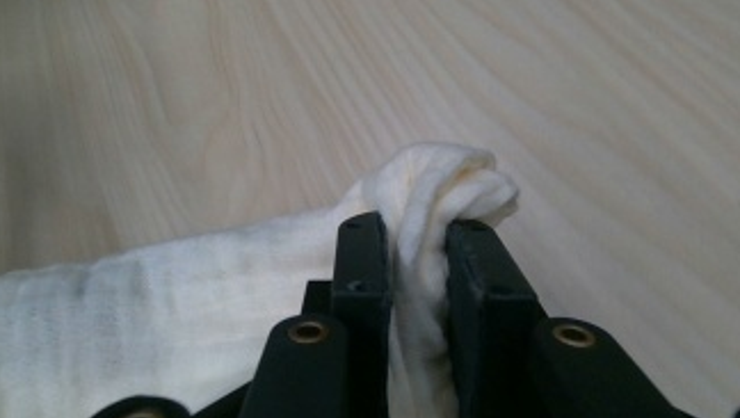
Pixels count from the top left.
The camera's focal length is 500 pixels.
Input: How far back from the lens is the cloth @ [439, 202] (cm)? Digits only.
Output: 9.7
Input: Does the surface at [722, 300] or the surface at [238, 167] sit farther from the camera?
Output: surface at [238, 167]
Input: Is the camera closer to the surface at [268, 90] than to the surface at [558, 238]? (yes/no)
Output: No
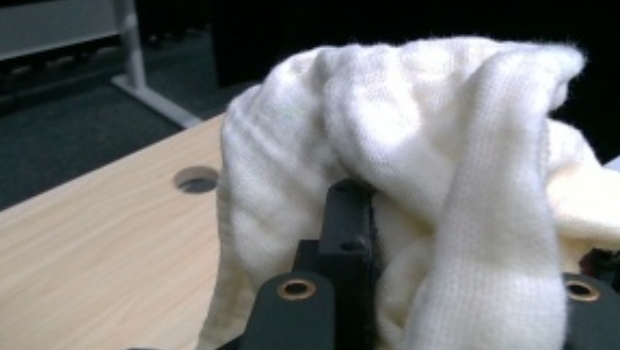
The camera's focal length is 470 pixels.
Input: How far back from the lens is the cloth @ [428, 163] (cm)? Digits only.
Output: 8.8
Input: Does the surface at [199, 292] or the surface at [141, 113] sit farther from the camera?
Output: surface at [141, 113]
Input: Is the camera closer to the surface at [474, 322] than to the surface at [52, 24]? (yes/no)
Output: Yes
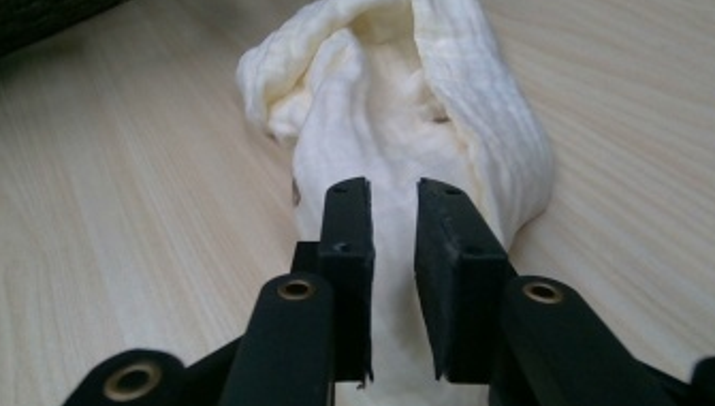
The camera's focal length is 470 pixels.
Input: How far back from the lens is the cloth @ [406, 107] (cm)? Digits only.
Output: 20.9
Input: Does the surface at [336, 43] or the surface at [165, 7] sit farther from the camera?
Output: surface at [165, 7]
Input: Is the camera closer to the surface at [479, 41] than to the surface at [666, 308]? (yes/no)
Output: No
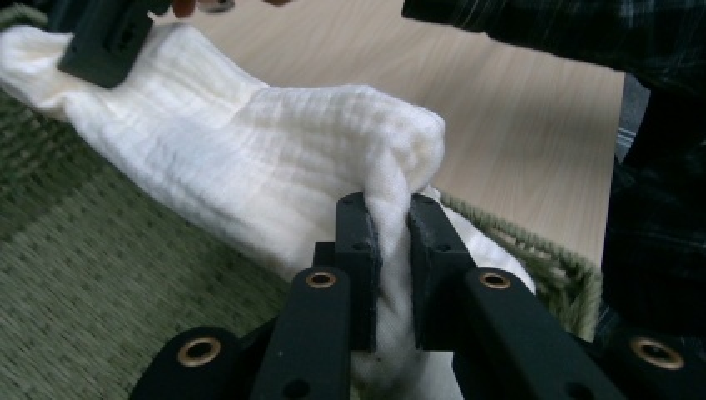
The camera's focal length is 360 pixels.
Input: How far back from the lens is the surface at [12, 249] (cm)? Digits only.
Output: 26.6
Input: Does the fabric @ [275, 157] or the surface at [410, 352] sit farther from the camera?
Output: fabric @ [275, 157]
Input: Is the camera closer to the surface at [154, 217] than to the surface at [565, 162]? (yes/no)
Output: Yes
